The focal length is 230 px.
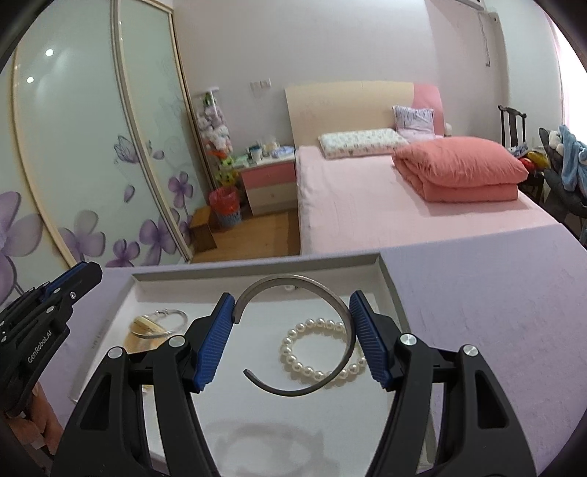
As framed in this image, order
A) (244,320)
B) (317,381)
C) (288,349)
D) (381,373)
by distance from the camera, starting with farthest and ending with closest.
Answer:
(244,320) > (288,349) > (317,381) > (381,373)

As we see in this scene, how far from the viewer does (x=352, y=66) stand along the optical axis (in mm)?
1529

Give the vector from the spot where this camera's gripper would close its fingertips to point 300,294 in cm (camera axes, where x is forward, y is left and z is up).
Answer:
(11.2, -0.6, -2.5)

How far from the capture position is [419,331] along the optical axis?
0.576 feet

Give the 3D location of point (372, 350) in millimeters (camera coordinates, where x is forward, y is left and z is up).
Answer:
(80, -32, -45)

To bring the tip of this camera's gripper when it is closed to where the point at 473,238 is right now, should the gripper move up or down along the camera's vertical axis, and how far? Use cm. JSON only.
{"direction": "up", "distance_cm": 3.6}

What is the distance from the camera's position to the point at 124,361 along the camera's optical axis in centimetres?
5.4

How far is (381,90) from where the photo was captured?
1594 mm

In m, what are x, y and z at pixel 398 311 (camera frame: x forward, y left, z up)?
(0.166, -0.087, -0.060)

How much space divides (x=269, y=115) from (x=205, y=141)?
0.617 metres

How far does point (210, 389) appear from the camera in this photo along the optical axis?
0.160 m

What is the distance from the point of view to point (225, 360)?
18.5 cm

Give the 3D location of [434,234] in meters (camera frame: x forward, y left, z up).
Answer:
(0.746, -0.541, 0.016)

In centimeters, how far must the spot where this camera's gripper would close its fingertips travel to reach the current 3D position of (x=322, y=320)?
8.9

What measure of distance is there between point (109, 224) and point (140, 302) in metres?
0.984

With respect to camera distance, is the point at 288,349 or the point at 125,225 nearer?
the point at 288,349

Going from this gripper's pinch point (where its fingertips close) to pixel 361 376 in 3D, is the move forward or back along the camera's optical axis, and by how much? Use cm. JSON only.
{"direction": "forward", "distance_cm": 2.5}

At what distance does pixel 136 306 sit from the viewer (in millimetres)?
256

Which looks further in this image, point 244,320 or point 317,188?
point 317,188

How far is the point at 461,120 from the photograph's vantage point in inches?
65.63

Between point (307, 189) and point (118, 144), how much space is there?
1.163 m

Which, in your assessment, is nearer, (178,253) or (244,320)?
(244,320)

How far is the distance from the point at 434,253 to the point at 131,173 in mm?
1478

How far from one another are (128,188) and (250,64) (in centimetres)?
146.0

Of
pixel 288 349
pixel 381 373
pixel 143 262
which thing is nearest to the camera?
pixel 381 373

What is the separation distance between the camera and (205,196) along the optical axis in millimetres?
2052

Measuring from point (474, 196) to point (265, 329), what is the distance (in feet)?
3.732
